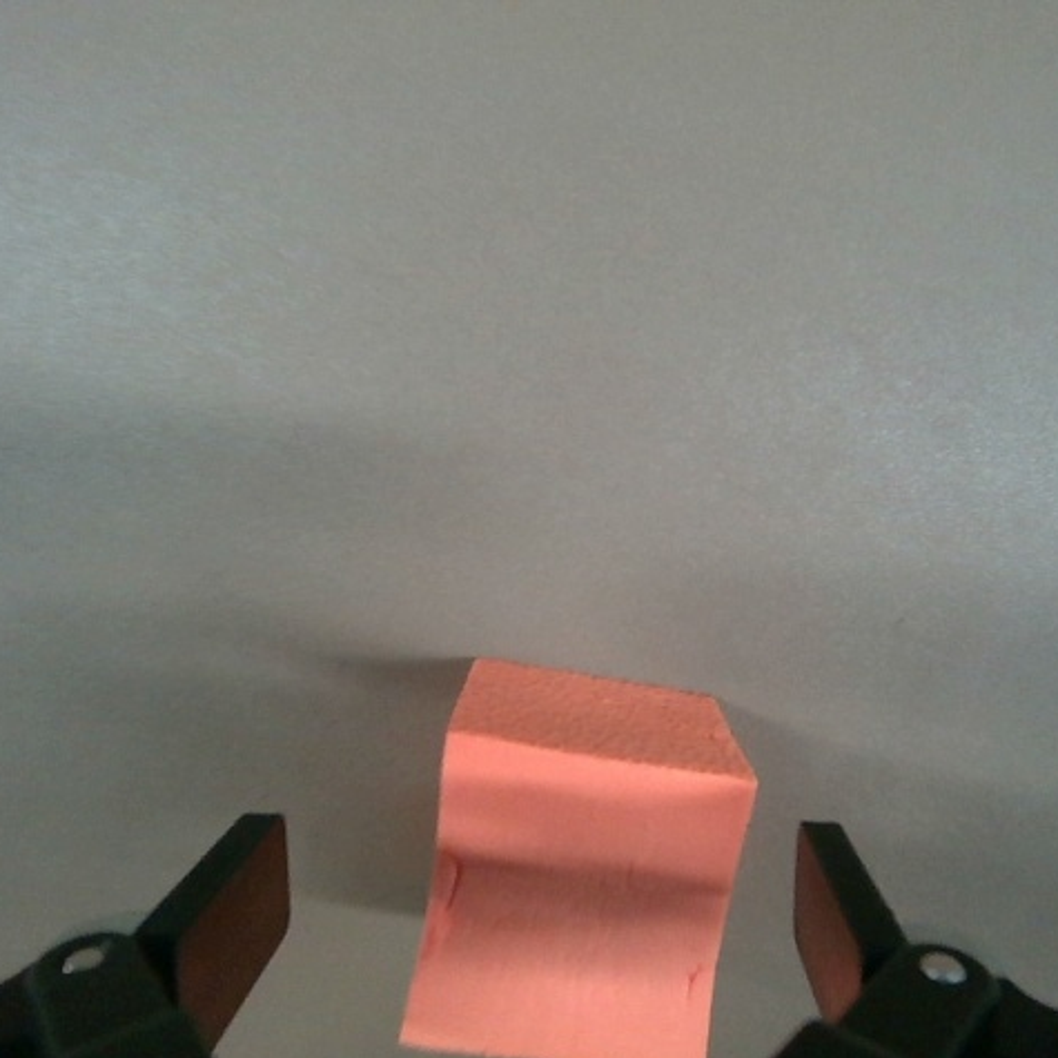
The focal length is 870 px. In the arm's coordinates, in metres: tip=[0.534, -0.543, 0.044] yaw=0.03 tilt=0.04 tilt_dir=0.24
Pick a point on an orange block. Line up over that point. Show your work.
Orange block: pixel (580, 892)
Where the gripper would land: (543, 870)
Error right in the picture ≈ 0.007 m
Error up in the picture ≈ 0.004 m
Picture right, in the arm's axes = (cos(yaw), sin(yaw)) = (cos(0.03), sin(0.03)) = (1.000, 0.030)
Picture up, in the arm's axes = (-sin(yaw), cos(yaw)) = (-0.030, 1.000)
Move = error right × picture right + error up × picture up = 0.007 × (1.000, 0.030) + 0.004 × (-0.030, 1.000) = (0.007, 0.004) m
Goal = tip + move = (0.534, -0.543) + (0.007, 0.004) = (0.541, -0.539) m
Distance to move = √(0.007² + 0.004²) = 0.008 m
Lined up already (within 0.02 m)? 0.008 < 0.02, so yes
